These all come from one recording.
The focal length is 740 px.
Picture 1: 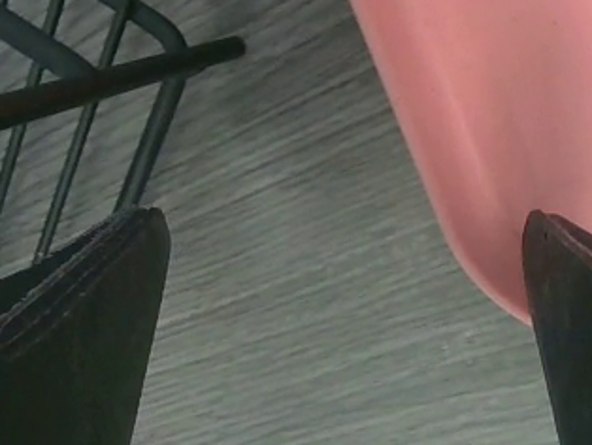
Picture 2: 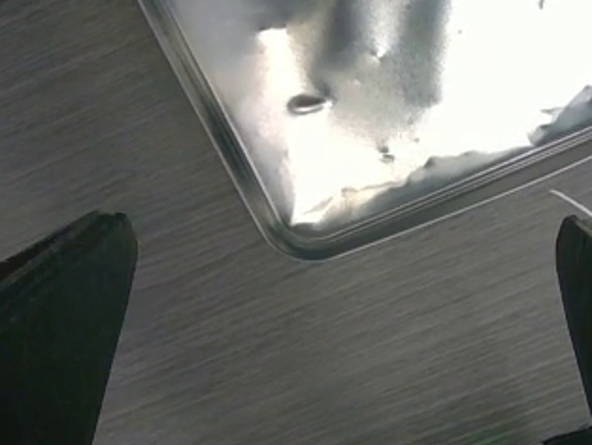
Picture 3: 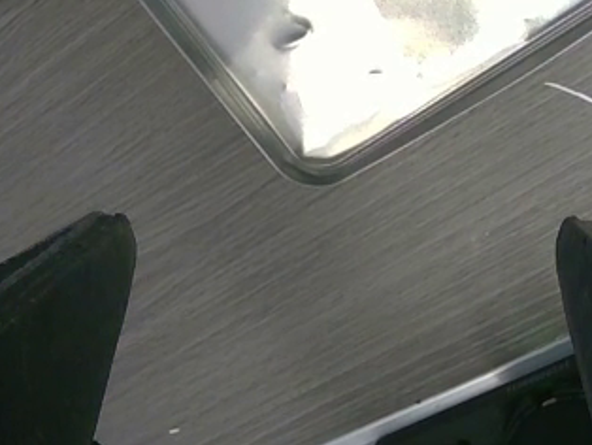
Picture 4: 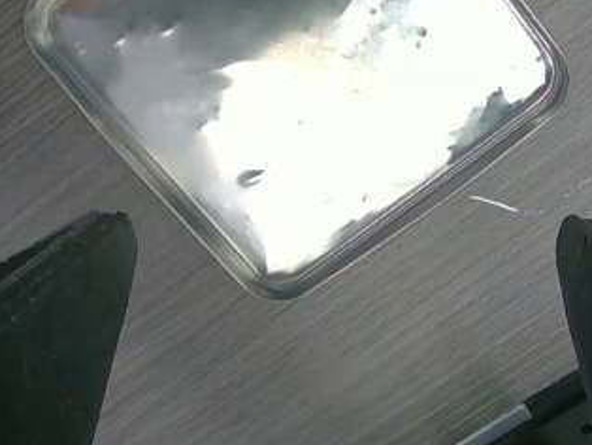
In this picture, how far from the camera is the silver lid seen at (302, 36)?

32.6 centimetres

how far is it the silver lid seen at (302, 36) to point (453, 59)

6.9 centimetres

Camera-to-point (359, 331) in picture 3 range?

36.2 centimetres

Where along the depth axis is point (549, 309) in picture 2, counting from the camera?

30.9 centimetres

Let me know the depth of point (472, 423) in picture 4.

39.5 centimetres

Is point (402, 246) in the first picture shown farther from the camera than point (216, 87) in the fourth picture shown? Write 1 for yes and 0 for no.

0

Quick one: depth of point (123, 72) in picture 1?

12.9 centimetres

